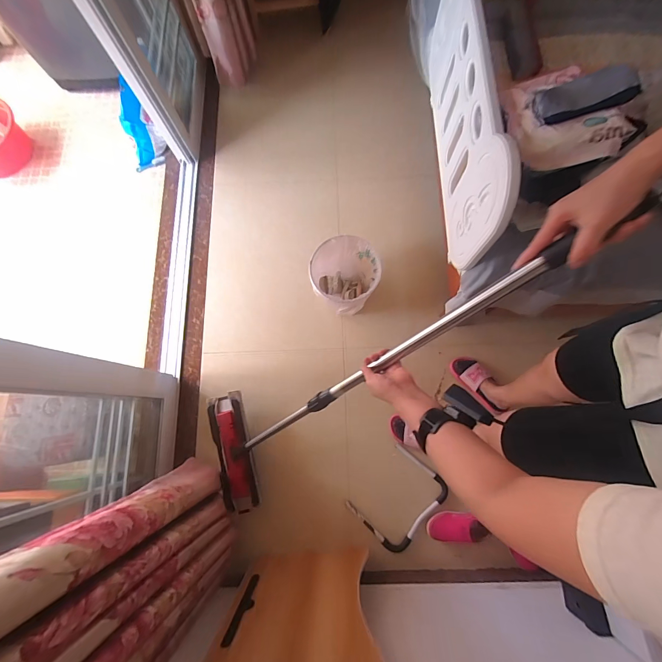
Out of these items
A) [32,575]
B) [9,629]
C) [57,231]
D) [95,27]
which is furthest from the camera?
[57,231]

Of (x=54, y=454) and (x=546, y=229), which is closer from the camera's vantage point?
(x=546, y=229)

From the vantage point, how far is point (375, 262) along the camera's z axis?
1.213m

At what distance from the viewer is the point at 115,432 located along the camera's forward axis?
117.1 centimetres

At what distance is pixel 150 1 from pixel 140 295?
1363 millimetres

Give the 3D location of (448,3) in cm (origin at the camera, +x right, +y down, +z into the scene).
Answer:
(38.2, -106.6, 109.1)

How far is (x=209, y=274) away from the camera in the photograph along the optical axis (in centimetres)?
145.6

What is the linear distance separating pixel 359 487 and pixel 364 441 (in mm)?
165

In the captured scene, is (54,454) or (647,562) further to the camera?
(54,454)

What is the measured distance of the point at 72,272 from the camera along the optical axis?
6.171 ft

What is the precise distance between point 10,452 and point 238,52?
1980mm

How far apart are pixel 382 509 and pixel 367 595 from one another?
267 millimetres

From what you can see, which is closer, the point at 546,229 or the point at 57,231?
the point at 546,229

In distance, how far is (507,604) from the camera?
3.163 ft

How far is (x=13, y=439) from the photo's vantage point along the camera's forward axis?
1.068m

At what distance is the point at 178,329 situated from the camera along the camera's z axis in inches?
54.82

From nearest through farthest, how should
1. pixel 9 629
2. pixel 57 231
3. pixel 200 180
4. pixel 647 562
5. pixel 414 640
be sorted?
pixel 647 562, pixel 9 629, pixel 414 640, pixel 200 180, pixel 57 231

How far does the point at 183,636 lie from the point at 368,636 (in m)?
0.487

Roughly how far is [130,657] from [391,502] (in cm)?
85.4

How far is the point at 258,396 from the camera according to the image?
53.76 inches

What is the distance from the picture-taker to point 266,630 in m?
0.852

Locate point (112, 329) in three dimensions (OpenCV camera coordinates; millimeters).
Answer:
(-1316, -12, 2019)

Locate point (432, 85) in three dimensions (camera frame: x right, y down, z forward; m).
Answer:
(0.408, -0.985, 1.343)
